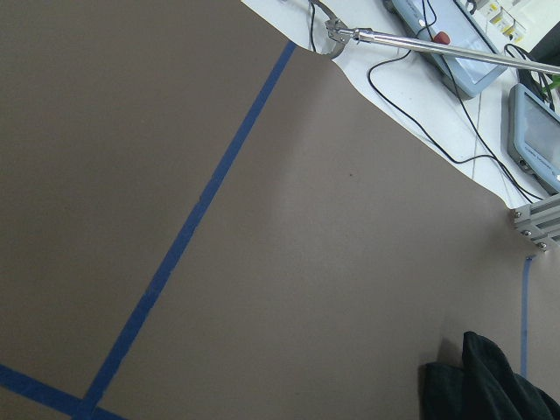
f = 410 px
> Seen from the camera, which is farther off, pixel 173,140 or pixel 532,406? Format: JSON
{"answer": "pixel 532,406"}
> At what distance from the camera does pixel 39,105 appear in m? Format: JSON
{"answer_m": 0.296}
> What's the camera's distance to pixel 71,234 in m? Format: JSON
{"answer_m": 0.276}
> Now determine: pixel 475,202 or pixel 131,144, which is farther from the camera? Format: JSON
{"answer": "pixel 475,202"}
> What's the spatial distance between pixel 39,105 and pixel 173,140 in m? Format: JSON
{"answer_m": 0.099}
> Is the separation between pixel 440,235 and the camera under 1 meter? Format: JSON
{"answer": true}
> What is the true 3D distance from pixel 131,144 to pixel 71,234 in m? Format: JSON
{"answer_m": 0.085}
